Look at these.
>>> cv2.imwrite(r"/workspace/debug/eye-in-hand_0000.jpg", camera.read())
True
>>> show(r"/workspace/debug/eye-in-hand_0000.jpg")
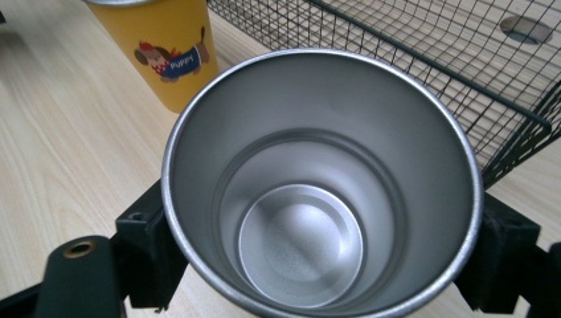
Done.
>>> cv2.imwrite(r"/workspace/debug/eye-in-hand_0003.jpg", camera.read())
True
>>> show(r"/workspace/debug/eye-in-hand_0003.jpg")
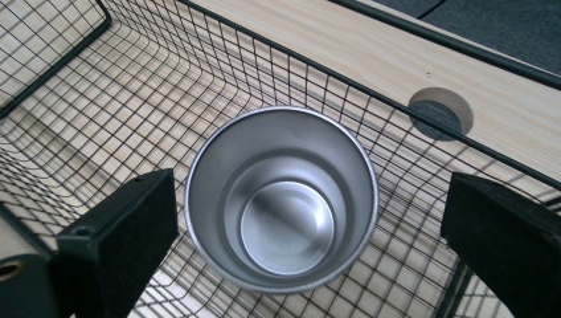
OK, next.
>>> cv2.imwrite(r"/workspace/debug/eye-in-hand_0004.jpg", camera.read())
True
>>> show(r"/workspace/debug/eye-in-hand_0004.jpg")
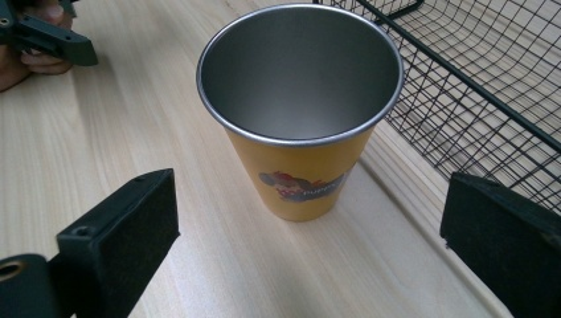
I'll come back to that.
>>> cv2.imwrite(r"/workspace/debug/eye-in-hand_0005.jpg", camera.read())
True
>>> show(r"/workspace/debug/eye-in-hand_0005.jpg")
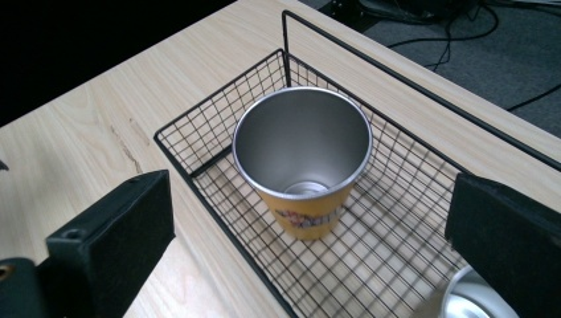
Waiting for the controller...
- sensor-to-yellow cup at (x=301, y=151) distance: 0.251 m
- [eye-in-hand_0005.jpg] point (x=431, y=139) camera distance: 0.297 m
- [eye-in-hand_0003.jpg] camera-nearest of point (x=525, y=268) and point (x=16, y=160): Point (x=525, y=268)
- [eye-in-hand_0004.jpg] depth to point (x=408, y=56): 0.280 m
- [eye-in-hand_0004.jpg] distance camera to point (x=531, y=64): 0.268 m
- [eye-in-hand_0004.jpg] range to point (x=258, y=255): 0.190 m
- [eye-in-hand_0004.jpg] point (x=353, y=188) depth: 0.212 m
